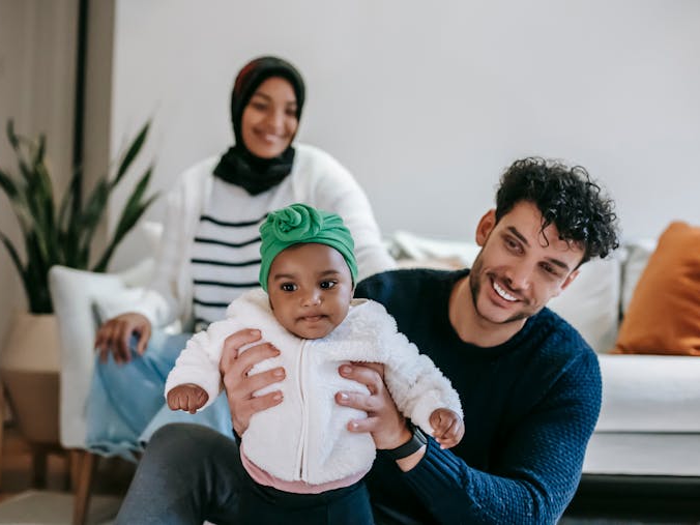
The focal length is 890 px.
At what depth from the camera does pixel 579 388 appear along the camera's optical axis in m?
1.48

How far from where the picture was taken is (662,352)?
2.68 meters

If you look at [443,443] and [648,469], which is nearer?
[443,443]

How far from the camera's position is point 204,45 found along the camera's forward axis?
3.61m

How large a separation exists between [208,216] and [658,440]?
140cm

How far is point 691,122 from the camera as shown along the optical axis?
3.55 metres

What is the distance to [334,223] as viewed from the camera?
49.4 inches

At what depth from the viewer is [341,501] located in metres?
1.24

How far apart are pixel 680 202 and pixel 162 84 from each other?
7.07ft

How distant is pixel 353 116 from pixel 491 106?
56 centimetres

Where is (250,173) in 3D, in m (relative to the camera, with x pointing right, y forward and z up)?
(-0.28, 2.47, 0.25)

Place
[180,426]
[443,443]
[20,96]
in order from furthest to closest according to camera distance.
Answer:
[20,96] > [180,426] > [443,443]

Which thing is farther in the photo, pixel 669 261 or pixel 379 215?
pixel 379 215

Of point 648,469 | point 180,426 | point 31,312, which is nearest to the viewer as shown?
point 180,426

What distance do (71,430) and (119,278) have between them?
56 centimetres

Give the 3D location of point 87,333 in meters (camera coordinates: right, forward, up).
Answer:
(-0.75, 2.54, -0.20)

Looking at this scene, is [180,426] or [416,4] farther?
[416,4]

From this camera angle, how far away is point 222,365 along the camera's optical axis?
126 cm

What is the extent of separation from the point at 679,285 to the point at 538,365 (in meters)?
1.40

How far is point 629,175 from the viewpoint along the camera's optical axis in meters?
3.56

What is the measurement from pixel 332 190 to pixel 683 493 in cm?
127

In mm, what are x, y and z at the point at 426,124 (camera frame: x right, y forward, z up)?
(309, 3591, 559)

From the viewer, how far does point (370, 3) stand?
3.57 metres
